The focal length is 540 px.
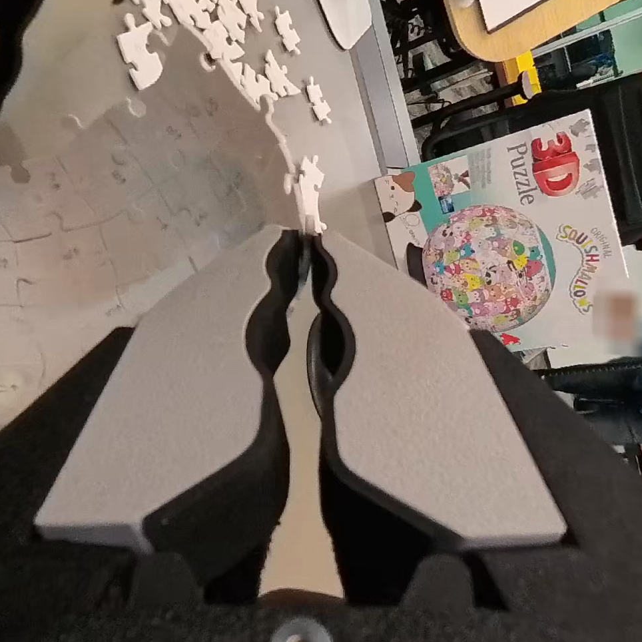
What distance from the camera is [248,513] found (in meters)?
0.07

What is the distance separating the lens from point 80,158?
0.592 feet

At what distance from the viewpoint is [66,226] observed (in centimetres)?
18.1

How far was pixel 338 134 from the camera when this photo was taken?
1.512 ft

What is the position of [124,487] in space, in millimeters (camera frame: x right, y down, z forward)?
(-25, 20, 69)

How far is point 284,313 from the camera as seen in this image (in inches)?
4.12

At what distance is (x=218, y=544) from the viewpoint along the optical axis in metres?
0.07

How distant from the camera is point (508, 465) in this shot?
74mm

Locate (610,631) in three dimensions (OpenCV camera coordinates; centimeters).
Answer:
(2.9, 3.1, 5.8)

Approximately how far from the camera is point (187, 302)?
99mm

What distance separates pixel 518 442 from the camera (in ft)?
0.25

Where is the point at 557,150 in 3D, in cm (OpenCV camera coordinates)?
(19.7, -14.6, 44.7)
